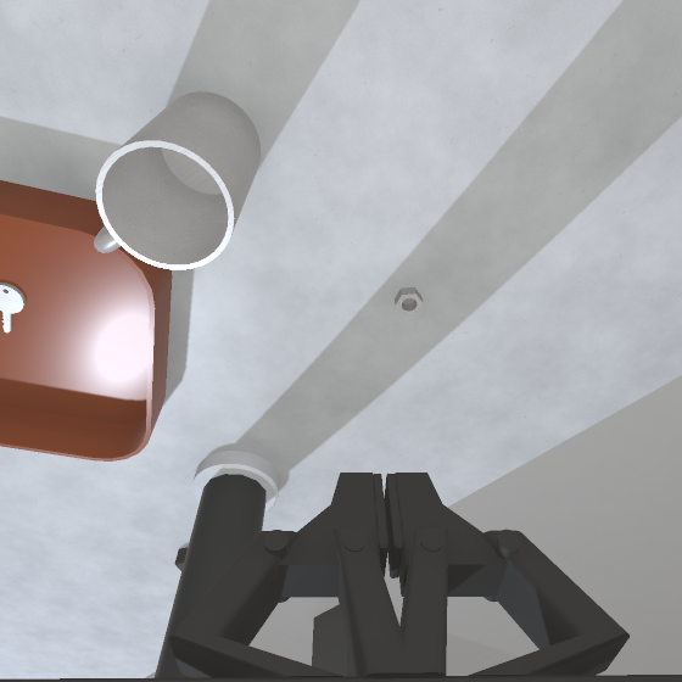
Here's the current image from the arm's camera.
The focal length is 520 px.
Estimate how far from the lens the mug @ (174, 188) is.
In camera coordinates, the mug @ (174, 188) has a depth of 34.8 centimeters.
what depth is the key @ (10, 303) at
Along the camera's viewing axis, the key @ (10, 303) is 41.8 centimeters out.
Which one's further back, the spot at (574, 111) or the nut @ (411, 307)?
Of the two, the spot at (574, 111) and the nut @ (411, 307), the farther is the nut @ (411, 307).
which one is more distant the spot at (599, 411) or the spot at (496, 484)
When the spot at (599, 411) and the spot at (496, 484) are compared by camera distance, the farther is the spot at (496, 484).
